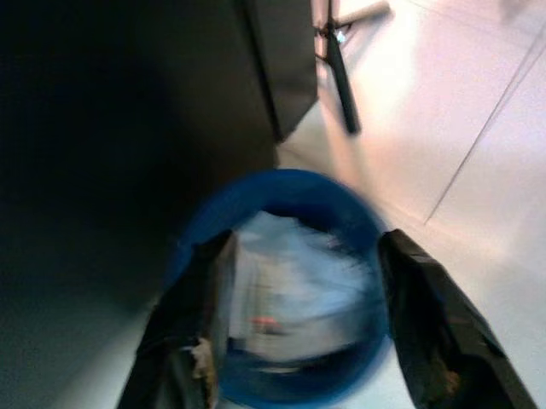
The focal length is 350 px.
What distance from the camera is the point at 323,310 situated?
513 mm

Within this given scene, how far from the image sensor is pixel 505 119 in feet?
2.481

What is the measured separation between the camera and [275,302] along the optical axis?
51.8cm

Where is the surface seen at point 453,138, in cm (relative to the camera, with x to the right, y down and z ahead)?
(38.6, -13.2, 74.6)

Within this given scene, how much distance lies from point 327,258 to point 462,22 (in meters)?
0.707

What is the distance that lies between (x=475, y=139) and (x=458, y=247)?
24.6 cm

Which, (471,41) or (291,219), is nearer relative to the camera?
(291,219)

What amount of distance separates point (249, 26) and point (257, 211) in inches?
10.44

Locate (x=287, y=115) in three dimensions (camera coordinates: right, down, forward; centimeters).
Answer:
(2.8, -18.1, 74.5)

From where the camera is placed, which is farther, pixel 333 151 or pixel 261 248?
pixel 333 151

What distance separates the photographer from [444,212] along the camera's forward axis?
69.4cm

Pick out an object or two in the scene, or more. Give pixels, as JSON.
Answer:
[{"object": "bin", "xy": [281, 181]}]

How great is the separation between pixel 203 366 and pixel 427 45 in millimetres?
932

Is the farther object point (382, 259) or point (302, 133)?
point (302, 133)

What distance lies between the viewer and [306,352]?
19.19 inches

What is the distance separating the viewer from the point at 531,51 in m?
0.810

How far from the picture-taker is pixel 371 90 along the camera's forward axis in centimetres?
79.1

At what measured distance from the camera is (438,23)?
0.840m
